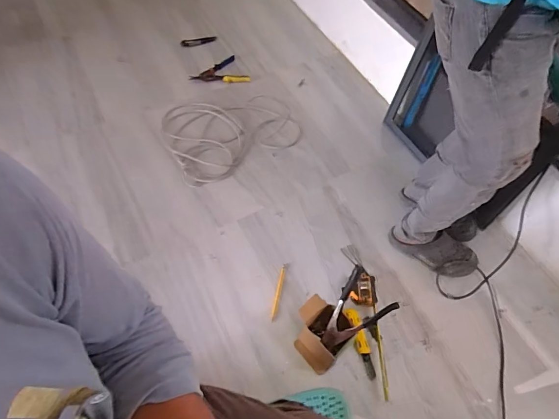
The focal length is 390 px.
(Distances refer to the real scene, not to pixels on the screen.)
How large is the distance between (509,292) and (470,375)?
1.034 ft

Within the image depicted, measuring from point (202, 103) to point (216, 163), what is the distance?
33.3 cm

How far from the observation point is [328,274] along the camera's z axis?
1.20 m

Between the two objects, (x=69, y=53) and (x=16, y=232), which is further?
(x=69, y=53)

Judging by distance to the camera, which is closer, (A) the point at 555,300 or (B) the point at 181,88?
(A) the point at 555,300

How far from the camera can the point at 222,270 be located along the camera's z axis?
1.20 meters

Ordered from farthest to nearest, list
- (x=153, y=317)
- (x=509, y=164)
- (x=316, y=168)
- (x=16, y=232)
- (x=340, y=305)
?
(x=316, y=168) > (x=340, y=305) > (x=509, y=164) > (x=153, y=317) > (x=16, y=232)

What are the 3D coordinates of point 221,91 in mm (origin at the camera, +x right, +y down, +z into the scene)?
(-241, -493, 1664)

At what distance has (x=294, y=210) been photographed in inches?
52.01

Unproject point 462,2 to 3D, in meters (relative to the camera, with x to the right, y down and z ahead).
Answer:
(0.310, -0.352, 0.641)

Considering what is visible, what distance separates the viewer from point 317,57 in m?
1.83

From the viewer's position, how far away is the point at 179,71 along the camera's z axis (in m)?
1.72

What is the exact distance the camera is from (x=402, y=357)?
1.07 m

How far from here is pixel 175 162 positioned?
4.681 ft

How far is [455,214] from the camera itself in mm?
964

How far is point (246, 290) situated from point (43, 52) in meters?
1.36

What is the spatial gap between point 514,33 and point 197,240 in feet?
3.22

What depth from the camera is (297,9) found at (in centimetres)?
212.1

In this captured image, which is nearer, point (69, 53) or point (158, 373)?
point (158, 373)

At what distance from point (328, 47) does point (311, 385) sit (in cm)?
153.8

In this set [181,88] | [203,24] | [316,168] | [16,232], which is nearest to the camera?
[16,232]

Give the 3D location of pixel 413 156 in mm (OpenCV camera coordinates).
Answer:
(523, -208, 1486)

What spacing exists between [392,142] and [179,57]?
3.289 ft
